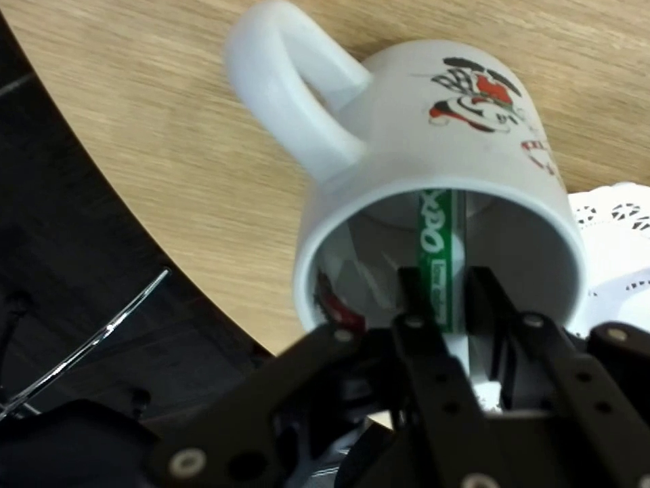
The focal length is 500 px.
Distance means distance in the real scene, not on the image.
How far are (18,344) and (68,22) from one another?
1724mm

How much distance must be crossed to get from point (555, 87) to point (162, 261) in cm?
124.8

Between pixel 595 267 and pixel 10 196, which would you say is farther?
pixel 10 196

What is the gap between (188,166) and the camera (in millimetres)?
244

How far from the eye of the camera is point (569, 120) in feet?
0.673

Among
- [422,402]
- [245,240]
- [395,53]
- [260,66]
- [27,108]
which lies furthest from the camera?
[27,108]

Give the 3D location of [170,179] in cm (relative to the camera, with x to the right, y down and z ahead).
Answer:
(-7.6, -3.2, 25.0)

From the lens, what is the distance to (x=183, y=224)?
0.267m

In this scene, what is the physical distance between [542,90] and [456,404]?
0.519 feet

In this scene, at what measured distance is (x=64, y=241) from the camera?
1335 mm

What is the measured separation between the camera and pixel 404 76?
0.153 metres

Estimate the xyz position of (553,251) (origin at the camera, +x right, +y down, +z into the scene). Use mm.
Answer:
(71, 2, 151)

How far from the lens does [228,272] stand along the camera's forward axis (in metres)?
0.285

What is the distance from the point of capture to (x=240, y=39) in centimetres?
12.3

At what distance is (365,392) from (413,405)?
32 mm

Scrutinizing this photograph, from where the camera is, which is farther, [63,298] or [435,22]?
[63,298]

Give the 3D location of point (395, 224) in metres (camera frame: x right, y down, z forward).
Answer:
(0.032, -0.009, 0.226)

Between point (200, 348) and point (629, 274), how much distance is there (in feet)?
4.705

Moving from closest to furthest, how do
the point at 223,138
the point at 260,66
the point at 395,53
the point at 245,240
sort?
the point at 260,66
the point at 395,53
the point at 223,138
the point at 245,240

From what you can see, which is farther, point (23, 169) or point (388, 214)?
point (23, 169)

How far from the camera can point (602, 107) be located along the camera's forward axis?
0.657ft

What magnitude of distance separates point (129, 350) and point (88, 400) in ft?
1.971

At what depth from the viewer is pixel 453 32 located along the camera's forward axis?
190mm
